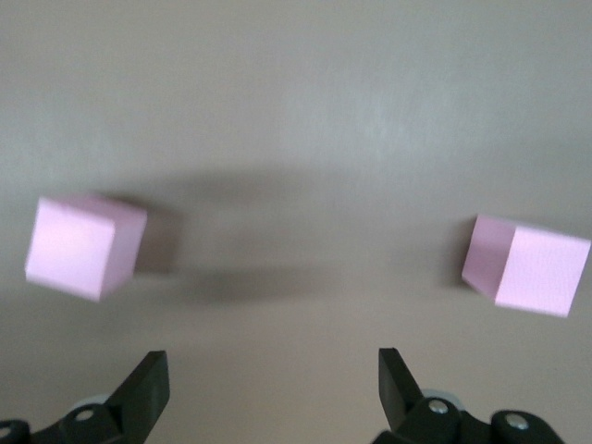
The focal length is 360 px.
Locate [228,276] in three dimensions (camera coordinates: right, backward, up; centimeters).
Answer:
(-6.4, -33.4, -4.9)

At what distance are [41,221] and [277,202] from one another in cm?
18.5

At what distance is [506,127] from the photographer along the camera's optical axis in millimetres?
305

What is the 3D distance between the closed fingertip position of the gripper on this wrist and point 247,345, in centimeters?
19.5

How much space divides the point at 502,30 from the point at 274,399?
1.281 feet

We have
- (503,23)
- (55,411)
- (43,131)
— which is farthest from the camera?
(55,411)

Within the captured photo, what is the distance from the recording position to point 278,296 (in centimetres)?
33.6

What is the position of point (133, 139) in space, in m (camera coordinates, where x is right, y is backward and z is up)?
(-0.145, -0.313, 0.074)

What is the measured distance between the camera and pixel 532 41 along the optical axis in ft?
0.959

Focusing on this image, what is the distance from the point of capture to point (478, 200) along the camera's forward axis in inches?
12.44

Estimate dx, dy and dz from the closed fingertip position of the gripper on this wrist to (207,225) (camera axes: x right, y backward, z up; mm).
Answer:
(-71, -162, 58)

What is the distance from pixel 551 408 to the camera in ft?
1.152

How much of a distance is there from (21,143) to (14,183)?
37mm

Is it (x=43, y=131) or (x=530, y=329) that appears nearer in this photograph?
(x=43, y=131)

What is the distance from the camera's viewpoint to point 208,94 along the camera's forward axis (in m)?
0.305

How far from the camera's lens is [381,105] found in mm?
304

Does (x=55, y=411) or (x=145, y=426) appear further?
(x=55, y=411)

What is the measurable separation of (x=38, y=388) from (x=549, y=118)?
0.546 m

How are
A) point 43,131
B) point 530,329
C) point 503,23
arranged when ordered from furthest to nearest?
point 530,329, point 43,131, point 503,23

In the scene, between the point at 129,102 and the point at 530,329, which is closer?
the point at 129,102

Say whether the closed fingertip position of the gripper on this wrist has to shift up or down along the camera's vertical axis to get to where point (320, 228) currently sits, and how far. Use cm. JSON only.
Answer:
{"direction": "up", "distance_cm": 5.5}

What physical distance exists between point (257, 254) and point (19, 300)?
0.777 feet

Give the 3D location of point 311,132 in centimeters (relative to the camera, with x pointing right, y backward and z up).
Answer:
(1.1, -30.9, 7.8)

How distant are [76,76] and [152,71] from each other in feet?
0.218

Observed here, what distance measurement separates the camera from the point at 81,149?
0.316 m

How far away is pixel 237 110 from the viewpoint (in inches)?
12.09

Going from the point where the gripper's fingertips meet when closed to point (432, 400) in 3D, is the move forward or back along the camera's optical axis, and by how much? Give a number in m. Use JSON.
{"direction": "back", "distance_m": 0.056}
